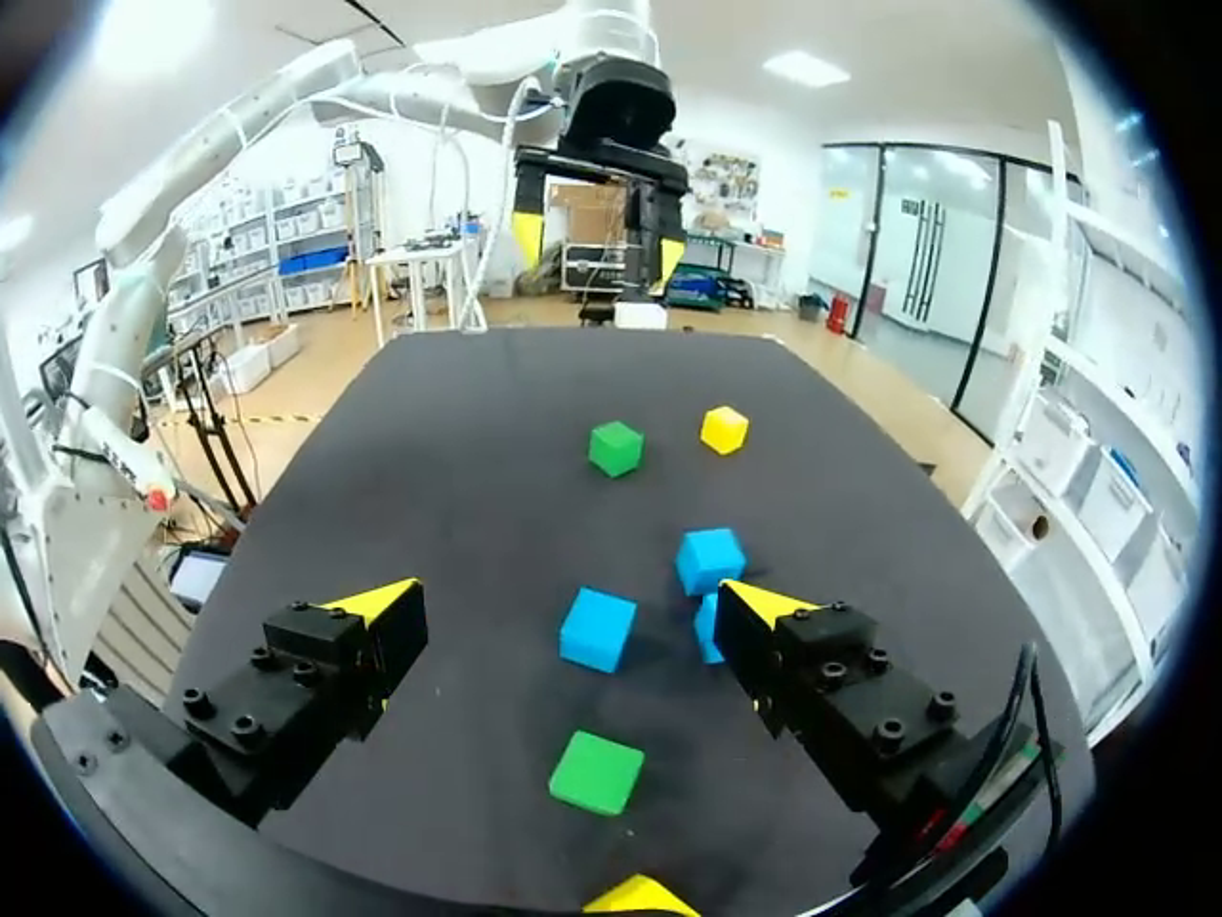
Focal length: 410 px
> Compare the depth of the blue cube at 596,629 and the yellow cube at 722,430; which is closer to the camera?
the blue cube
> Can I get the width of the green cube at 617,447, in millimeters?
around 40 mm
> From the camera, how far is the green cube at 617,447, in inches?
around 12.4 in
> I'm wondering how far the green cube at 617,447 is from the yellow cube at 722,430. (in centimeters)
around 11.0 cm
